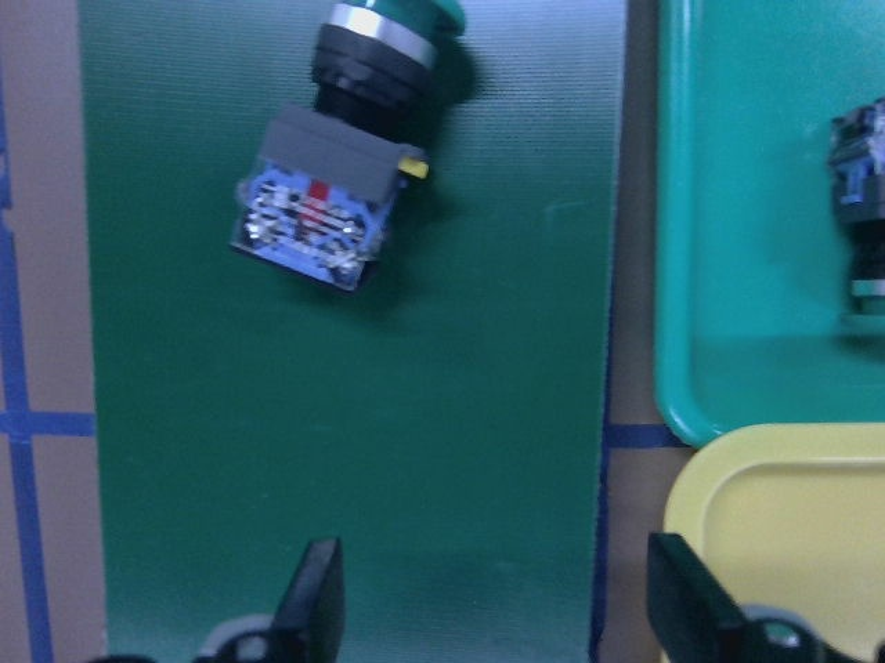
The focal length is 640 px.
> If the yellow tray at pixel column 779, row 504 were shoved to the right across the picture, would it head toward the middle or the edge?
The edge.
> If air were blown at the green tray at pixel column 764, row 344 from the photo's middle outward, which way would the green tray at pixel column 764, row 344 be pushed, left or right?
Right.
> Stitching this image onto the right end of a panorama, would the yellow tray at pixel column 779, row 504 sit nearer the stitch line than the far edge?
No.
